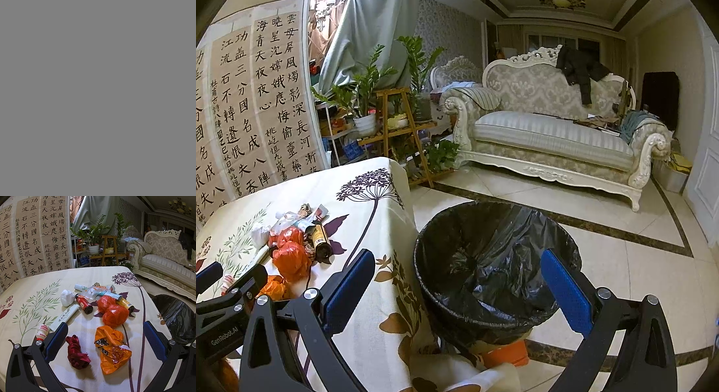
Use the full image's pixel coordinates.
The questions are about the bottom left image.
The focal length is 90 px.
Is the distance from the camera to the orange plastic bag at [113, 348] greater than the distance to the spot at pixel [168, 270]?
No
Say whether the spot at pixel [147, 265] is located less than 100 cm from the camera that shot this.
No
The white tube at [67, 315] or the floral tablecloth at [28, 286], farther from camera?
Looks like the floral tablecloth.
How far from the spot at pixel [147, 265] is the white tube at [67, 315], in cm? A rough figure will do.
About 155 cm apart.
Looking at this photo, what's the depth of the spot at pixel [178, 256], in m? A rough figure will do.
1.23 m or so.
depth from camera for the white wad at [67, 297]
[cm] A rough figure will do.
Its depth is about 23 cm.
